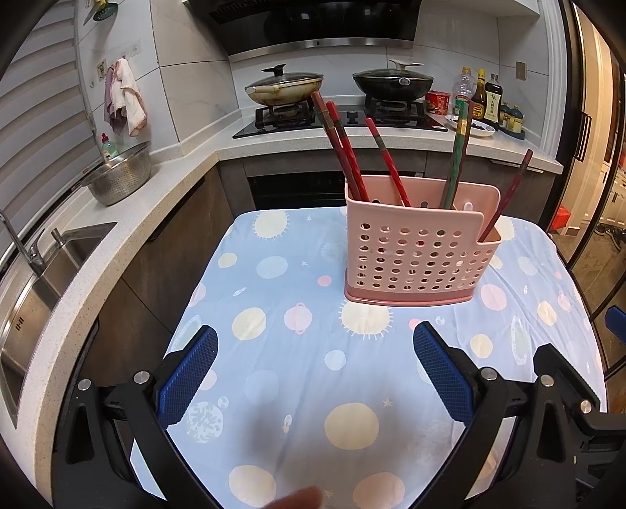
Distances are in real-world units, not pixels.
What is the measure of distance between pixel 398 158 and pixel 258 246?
527 mm

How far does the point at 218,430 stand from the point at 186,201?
564 millimetres

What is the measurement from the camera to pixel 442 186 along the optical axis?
237 mm

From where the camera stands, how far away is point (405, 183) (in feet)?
0.806

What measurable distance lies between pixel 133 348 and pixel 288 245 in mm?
406

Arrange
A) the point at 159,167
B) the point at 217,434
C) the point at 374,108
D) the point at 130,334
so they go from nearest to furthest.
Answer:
the point at 217,434 < the point at 130,334 < the point at 159,167 < the point at 374,108

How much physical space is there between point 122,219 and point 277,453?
0.578 metres

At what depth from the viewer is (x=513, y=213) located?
2.327 ft

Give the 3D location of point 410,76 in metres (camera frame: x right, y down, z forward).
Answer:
(0.341, -0.627, 0.628)

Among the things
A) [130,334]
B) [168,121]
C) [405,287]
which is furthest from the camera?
[168,121]

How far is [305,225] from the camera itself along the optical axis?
0.402 meters

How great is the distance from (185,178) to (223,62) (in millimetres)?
805

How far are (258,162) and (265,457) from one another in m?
0.758

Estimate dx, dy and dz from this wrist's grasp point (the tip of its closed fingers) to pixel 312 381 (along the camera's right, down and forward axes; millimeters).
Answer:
(-1, 101, 101)

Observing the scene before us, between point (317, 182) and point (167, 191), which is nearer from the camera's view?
point (167, 191)

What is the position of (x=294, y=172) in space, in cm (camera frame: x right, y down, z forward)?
(-6.2, -26.2, 74.7)

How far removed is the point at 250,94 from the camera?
2.446 feet

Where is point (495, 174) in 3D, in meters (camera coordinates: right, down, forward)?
(0.629, -0.277, 0.625)

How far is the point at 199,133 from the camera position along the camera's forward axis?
30.43 inches

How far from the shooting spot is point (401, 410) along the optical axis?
196 millimetres

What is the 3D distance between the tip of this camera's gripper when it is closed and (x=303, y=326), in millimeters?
161

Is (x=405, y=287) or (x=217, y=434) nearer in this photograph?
(x=217, y=434)

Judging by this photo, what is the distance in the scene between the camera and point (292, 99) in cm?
77.1

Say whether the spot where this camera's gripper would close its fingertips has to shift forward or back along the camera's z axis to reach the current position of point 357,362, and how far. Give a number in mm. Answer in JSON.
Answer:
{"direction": "forward", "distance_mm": 112}

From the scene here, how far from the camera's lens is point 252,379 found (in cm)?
23.6

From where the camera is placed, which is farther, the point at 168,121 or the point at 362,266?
the point at 168,121

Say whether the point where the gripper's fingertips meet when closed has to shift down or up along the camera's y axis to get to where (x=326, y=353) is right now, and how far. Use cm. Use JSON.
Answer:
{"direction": "down", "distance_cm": 7.7}
